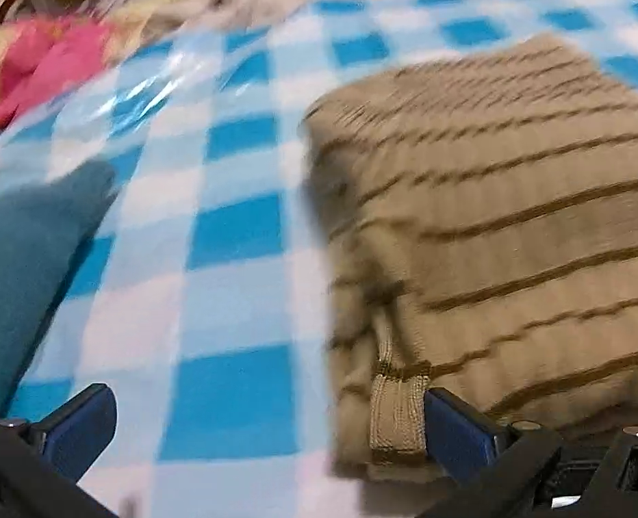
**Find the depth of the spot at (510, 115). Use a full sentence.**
The spot at (510, 115) appears at a camera distance of 21.3 centimeters.

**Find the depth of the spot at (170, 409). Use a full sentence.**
The spot at (170, 409) appears at a camera distance of 19.5 centimeters.

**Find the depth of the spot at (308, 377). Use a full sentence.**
The spot at (308, 377) appears at a camera distance of 19.6 centimeters.

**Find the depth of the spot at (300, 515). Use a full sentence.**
The spot at (300, 515) appears at a camera distance of 15.1 centimeters.

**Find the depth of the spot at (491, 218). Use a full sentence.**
The spot at (491, 218) appears at a camera distance of 17.9 centimeters.

